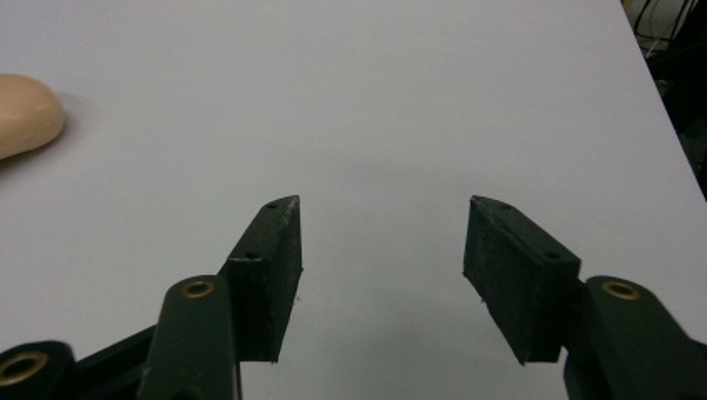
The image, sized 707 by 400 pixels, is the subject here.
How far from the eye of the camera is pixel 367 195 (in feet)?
0.54

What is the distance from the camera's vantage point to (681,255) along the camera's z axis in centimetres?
14.7

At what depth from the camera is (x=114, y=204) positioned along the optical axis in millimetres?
160

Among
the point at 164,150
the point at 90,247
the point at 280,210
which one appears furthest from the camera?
the point at 164,150

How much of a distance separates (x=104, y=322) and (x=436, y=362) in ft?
0.38

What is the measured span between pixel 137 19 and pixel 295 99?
0.509ft

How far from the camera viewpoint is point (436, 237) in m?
0.15

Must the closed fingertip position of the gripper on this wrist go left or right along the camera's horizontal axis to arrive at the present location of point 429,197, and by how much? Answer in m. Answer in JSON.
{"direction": "right", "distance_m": 0.026}

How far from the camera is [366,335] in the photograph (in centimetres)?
12.6

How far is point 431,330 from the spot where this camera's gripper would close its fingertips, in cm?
4.6

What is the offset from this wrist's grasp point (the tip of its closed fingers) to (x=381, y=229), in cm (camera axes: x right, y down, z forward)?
(0.3, 0.6, 4.1)

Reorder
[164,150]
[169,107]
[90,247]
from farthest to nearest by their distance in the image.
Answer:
[169,107] → [164,150] → [90,247]

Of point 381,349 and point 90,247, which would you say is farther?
point 90,247

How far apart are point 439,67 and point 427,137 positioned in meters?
0.07

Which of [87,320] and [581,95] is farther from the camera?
[581,95]

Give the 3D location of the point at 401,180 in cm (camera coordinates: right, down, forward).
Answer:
(2.2, -0.9, 16.9)

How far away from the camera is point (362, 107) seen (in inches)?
7.96

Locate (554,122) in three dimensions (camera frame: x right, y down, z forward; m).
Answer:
(0.110, -0.042, 0.197)

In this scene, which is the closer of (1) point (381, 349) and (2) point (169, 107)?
(1) point (381, 349)

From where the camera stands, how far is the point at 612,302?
61 millimetres

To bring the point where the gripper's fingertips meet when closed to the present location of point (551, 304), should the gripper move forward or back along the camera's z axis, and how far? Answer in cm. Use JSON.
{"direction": "back", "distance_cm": 4.3}

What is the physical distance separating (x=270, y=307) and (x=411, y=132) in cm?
13.9

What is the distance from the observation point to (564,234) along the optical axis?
0.15 metres

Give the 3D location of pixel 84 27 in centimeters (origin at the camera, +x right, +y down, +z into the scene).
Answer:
(-18.9, -12.1, 25.3)

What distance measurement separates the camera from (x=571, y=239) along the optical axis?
0.496 ft

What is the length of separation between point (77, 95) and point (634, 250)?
0.957 feet

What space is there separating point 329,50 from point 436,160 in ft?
0.37
